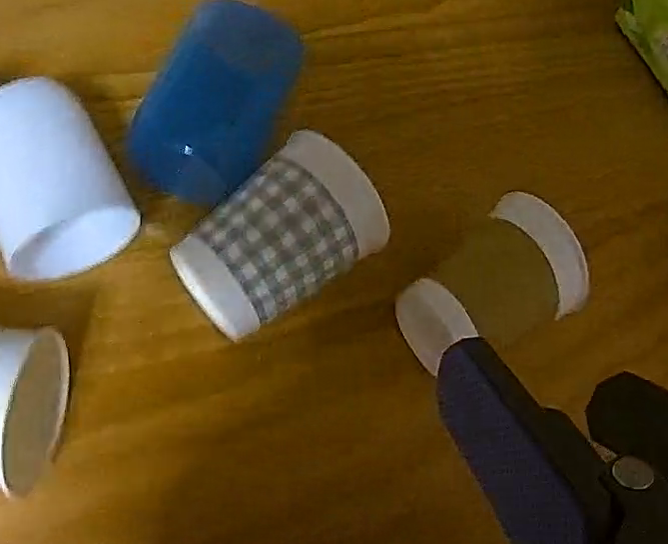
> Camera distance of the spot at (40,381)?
22.8 cm from the camera.
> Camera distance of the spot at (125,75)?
34.8 cm from the camera.
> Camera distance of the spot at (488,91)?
42.0 cm from the camera.
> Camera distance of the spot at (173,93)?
28.9 cm from the camera.
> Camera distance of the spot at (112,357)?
28.5 cm from the camera.
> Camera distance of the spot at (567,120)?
43.2 cm from the camera.
